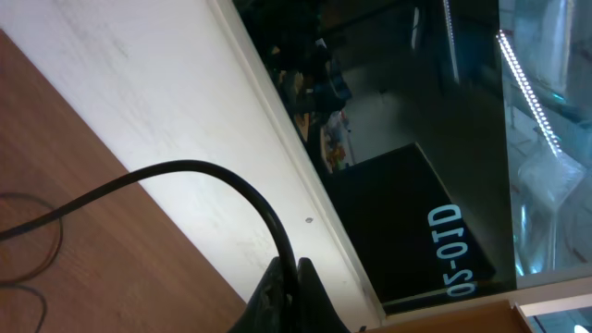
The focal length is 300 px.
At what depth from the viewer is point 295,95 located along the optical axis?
64.1cm

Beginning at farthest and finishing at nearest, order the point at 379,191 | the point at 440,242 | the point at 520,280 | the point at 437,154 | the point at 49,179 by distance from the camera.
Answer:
the point at 520,280
the point at 440,242
the point at 379,191
the point at 437,154
the point at 49,179

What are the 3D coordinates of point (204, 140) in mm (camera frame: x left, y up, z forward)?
(199, 58, 649)

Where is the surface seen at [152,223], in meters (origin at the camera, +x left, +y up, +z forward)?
(0.345, -0.135, 0.714)

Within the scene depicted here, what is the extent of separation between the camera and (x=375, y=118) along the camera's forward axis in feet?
2.204

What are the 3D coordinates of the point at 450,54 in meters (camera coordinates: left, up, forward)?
(-0.307, 0.225, 0.593)

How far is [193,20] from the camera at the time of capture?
52.1 cm

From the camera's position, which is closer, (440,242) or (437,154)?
(437,154)

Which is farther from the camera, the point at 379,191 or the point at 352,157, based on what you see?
the point at 379,191

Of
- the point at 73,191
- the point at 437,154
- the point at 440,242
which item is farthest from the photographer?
the point at 440,242

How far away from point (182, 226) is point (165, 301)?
188mm

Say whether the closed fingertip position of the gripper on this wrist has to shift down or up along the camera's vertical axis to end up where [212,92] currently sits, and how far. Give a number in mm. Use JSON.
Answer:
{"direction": "up", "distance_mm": 180}

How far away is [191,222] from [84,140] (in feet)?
1.012

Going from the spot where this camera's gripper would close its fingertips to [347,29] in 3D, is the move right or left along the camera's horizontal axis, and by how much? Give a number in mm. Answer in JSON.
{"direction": "right", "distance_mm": 98}

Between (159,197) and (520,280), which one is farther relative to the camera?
(520,280)

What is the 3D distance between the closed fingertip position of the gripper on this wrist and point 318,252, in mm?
769

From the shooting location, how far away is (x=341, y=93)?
642mm

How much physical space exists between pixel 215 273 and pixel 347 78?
0.657m

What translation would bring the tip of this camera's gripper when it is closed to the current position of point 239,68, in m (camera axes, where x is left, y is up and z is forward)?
(0.108, 0.219, 0.471)

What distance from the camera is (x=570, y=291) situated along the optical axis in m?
0.919

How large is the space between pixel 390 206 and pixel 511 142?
0.318 m

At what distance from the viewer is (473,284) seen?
0.970 meters

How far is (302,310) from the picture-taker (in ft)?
0.209

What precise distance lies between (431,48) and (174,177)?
62.2cm

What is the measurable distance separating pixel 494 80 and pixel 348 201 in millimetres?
425

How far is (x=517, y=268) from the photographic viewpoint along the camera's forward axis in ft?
3.026

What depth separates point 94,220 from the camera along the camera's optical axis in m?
0.577
